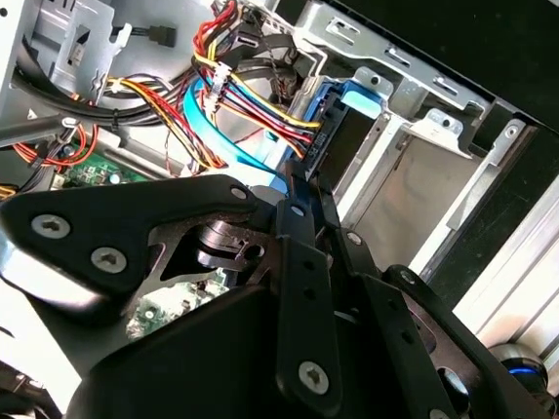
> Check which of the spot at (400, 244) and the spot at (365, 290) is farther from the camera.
spot at (400, 244)
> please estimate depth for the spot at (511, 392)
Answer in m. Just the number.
0.089
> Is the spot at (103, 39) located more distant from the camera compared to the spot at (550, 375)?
no
